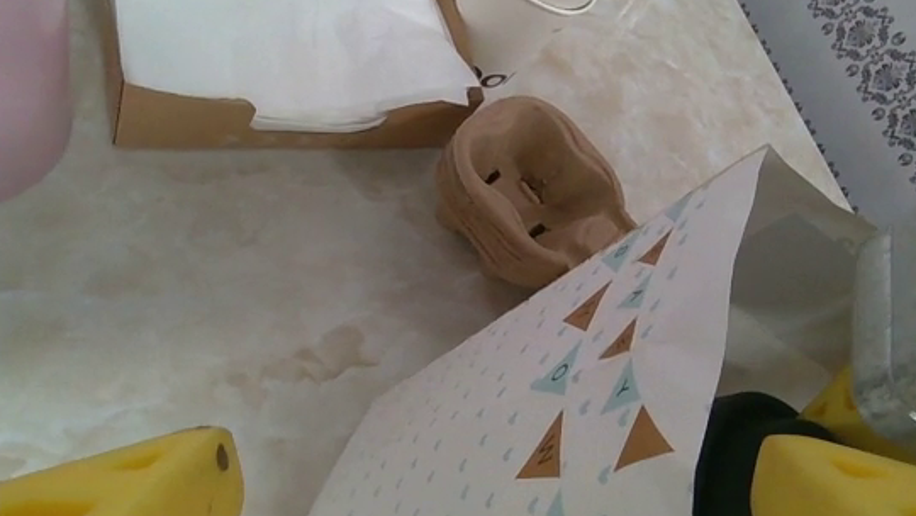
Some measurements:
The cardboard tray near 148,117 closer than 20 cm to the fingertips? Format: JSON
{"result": false}

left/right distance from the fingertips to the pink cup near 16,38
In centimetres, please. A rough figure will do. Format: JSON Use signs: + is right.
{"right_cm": -18}

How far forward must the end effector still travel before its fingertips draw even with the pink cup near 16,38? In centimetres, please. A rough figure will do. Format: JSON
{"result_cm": 18}

